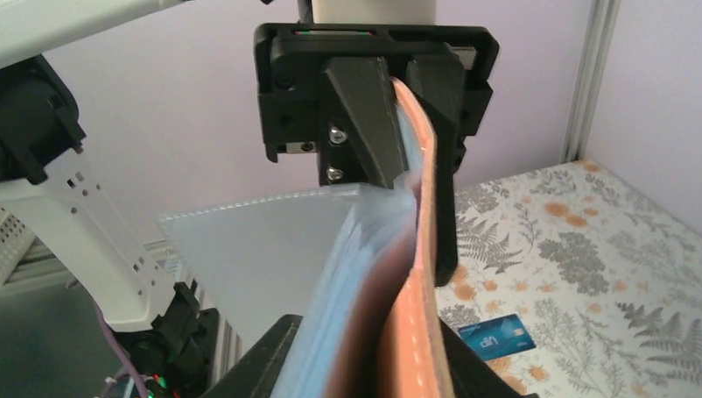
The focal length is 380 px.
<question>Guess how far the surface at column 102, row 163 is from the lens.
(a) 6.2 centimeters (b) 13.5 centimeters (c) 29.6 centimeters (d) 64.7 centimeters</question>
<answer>(d)</answer>
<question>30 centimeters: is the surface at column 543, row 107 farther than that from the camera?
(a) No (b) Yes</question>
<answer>(b)</answer>
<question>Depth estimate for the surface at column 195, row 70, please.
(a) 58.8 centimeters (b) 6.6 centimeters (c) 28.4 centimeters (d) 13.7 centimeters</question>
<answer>(a)</answer>
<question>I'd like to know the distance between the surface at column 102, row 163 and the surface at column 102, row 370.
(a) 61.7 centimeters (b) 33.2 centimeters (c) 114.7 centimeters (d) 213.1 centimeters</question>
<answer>(b)</answer>
